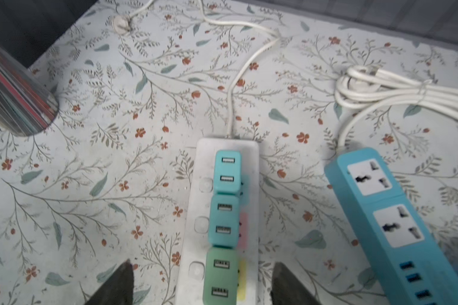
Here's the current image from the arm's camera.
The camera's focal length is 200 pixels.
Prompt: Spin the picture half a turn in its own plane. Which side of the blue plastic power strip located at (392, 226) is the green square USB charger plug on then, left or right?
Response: Right.

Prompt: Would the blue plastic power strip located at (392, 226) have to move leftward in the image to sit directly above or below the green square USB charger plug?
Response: Yes.

